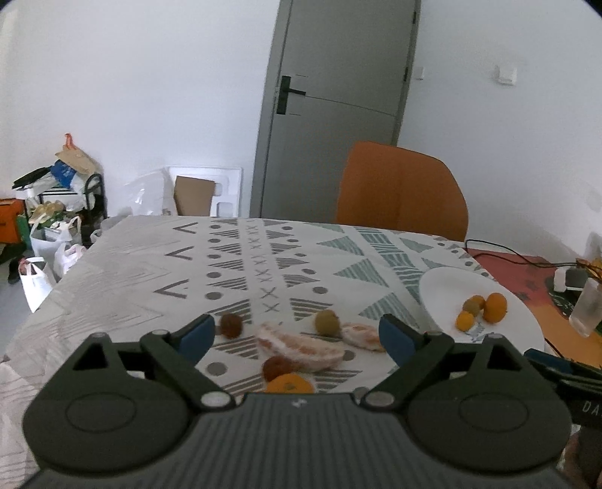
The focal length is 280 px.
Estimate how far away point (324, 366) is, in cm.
23.4
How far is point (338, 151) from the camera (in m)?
1.62
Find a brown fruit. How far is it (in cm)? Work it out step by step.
Location: (230, 323)
Endpoints: (231, 313), (231, 339)
Apparent size = 339 - 313 = 26 px
True size ≈ 2.5 cm
Depth = focal length * true size / apparent size = 280 * 2.5 / 26 = 26.9 cm
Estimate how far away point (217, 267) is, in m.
0.35
